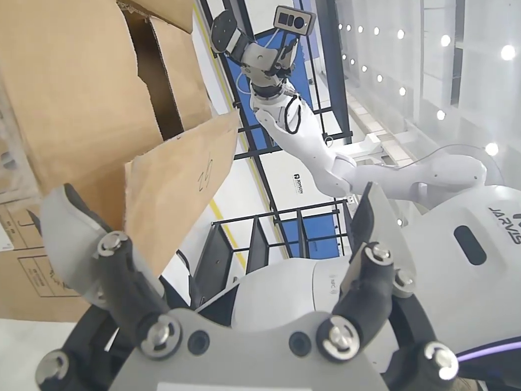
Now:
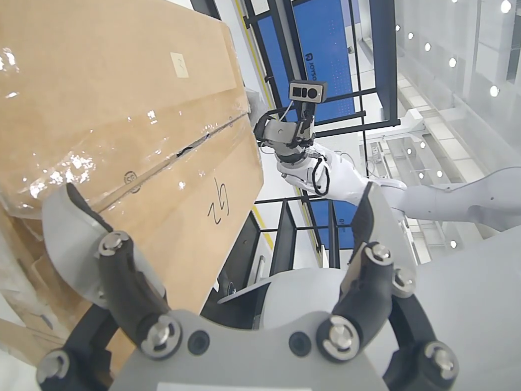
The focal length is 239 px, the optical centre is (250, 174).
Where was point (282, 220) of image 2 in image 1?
[254, 238]
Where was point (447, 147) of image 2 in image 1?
[404, 167]
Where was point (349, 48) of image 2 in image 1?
[310, 79]
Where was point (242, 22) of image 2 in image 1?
[210, 52]
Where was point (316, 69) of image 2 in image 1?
hidden
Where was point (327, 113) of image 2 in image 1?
hidden
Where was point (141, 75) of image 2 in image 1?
[120, 45]
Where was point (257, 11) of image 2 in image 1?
hidden
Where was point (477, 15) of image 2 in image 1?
[421, 49]
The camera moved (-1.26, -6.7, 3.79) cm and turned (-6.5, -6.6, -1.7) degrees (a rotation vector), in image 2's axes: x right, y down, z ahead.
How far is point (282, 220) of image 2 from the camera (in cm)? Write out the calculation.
Match in image 1: (254, 238)
Lens distortion: small
Without the rotation = (254, 238) rotated by (6.5, 6.6, 1.7) degrees = (280, 211)
Disparity in y = 211 - 220 = -9 px, too small to triangulate
Depth ~ 168.6 cm
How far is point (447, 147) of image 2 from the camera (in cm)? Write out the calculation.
Match in image 1: (404, 167)
Lens distortion: too large to triangulate
Depth ~ 412.7 cm
